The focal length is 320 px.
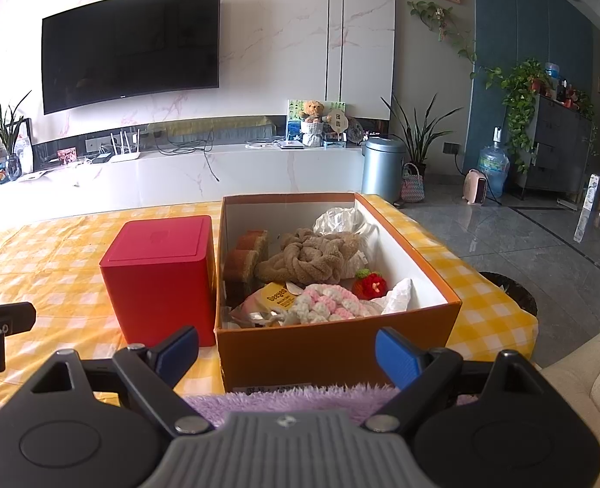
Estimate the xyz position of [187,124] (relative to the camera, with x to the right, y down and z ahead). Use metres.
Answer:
(-0.723, -0.784, 1.920)

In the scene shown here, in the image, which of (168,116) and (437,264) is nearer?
(437,264)

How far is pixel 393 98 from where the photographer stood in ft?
6.942

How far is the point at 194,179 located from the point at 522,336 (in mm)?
1819

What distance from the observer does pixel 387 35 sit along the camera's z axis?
1877mm

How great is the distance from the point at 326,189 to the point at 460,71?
4.999 feet

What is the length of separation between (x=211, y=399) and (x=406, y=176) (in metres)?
2.024

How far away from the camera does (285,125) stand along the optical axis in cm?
207.8

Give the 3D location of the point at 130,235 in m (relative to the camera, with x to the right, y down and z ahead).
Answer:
(-0.202, -0.012, 0.350)

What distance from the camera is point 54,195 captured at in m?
1.645

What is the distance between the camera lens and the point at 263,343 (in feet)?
0.759

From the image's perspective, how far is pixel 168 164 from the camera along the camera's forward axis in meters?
1.763

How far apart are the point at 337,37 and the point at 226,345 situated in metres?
2.188

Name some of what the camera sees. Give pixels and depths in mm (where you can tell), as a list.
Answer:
- snack packet [274,297]: 358 mm
- white TV bench [163,178]: 1792 mm
- brown knotted plush [310,256]: 408 mm
- metal bin [382,169]: 1849 mm
- purple fluffy cloth [288,397]
- red cube box [162,277]: 307 mm

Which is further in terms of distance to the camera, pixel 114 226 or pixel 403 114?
pixel 403 114

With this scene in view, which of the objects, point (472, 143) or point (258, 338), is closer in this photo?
point (258, 338)

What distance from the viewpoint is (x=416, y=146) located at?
2.156m

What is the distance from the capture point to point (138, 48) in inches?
59.84
